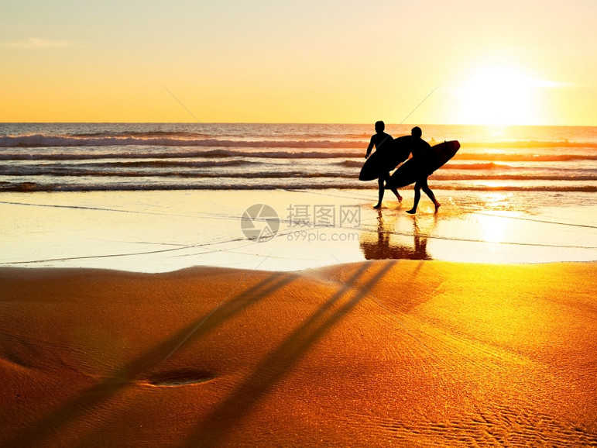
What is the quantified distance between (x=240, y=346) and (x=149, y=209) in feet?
24.4

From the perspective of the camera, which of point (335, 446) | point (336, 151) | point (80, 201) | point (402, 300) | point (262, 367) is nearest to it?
point (335, 446)

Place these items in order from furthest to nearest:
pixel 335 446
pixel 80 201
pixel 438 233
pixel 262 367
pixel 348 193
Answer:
pixel 348 193 → pixel 80 201 → pixel 438 233 → pixel 262 367 → pixel 335 446

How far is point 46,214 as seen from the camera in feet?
32.7

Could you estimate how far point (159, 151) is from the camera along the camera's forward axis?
94.9 ft

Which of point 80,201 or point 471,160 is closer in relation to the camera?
point 80,201

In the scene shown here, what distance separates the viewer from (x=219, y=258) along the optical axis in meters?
6.53

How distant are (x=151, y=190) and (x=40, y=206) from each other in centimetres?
346

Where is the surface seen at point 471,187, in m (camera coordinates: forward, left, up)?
(15.58, -4.92, 1.03)

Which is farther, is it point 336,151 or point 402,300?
point 336,151

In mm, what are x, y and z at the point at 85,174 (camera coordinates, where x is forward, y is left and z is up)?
(17722, 6878, 1589)

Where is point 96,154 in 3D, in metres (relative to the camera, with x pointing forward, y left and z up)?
(25.72, 9.47, 3.25)

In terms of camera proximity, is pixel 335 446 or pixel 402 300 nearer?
pixel 335 446

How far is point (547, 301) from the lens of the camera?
4.74m

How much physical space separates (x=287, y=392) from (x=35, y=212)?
8653 millimetres

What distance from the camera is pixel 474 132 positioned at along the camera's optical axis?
251 feet

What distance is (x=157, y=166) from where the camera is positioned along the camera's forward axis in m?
20.8

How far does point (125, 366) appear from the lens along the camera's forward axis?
341 centimetres

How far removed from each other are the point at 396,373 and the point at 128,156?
24.0 m

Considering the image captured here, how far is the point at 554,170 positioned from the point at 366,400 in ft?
68.3

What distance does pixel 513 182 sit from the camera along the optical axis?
56.5ft

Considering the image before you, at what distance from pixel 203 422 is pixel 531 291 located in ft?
11.5

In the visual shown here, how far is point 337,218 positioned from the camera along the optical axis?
991 cm
